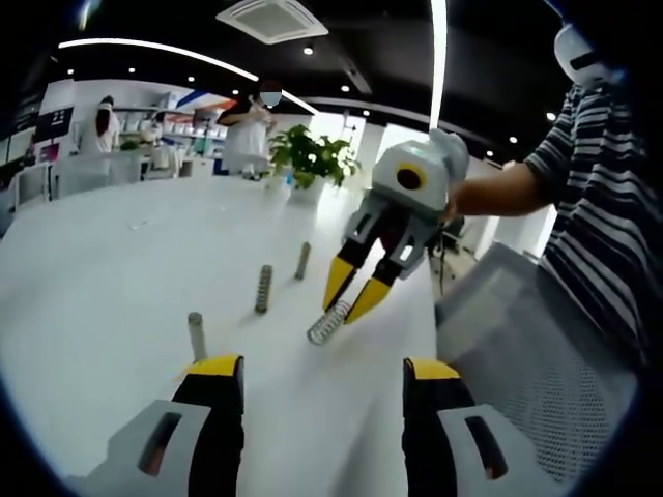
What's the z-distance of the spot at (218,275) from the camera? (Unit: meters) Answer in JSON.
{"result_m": 0.28}

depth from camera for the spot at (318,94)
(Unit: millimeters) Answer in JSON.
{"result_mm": 4184}

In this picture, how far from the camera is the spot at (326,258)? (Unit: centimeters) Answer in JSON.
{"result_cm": 44}

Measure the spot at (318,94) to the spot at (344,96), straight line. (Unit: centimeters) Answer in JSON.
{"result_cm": 65}

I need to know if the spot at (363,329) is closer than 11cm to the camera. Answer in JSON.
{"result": false}

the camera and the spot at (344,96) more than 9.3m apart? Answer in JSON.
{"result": false}

